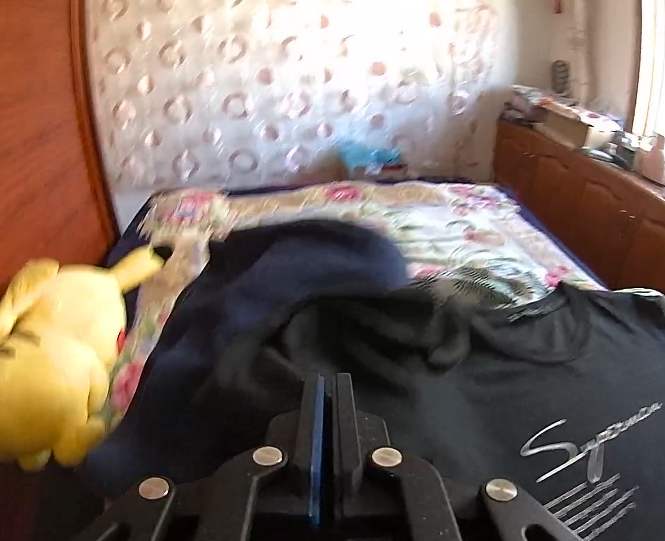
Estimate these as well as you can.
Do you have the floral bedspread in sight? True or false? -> True
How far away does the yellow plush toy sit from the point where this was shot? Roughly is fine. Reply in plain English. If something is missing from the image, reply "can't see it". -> Along the camera's viewing axis, the yellow plush toy is 35 cm out.
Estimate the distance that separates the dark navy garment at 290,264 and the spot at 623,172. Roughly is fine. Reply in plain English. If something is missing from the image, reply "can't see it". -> From the dark navy garment at 290,264 to the spot at 623,172 it is 175 cm.
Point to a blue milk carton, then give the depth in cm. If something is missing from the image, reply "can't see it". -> can't see it
